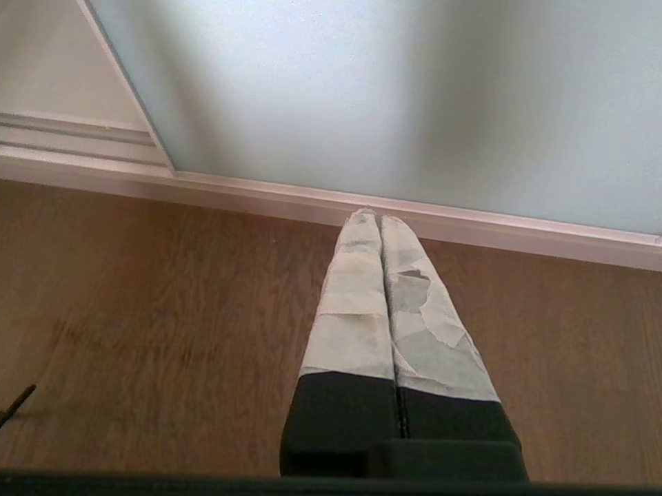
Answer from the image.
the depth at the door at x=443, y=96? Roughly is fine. approx. 21 inches
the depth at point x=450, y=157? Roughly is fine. approx. 25 inches
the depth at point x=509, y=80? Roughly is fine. approx. 20 inches
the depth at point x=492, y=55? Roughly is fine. approx. 19 inches
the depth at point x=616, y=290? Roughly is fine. approx. 31 inches
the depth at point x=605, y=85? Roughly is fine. approx. 19 inches
